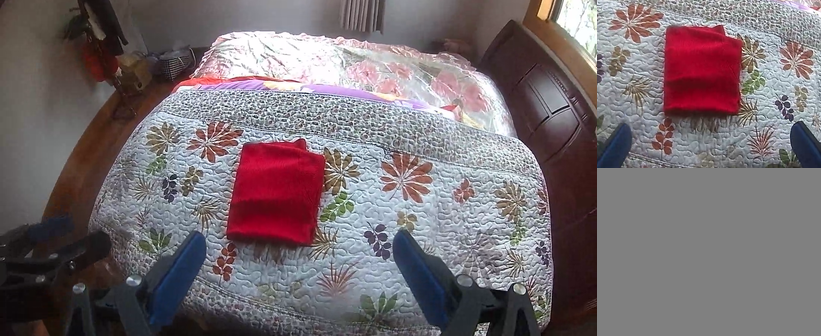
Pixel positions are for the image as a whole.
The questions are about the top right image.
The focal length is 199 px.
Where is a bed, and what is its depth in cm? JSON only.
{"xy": [775, 100], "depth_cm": 61.4}
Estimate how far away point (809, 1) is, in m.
1.162
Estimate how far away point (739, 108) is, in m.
0.581
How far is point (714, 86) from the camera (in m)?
0.567
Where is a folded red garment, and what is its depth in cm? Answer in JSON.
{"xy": [701, 71], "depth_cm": 57.4}
